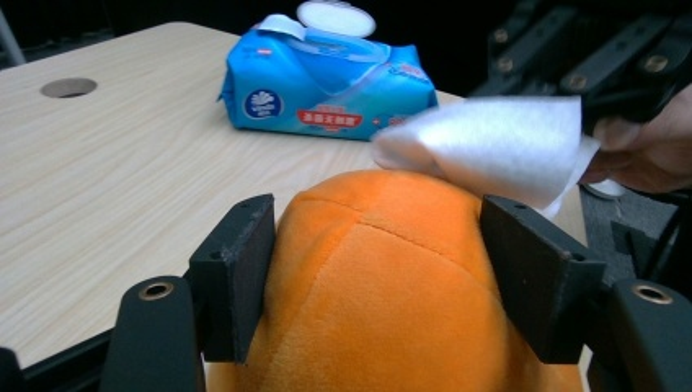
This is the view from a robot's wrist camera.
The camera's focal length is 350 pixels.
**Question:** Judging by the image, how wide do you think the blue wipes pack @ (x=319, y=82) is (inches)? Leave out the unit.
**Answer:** 4.1

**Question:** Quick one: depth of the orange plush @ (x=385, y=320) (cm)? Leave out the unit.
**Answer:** 7.2

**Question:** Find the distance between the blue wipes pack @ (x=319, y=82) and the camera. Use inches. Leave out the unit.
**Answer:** 12.3

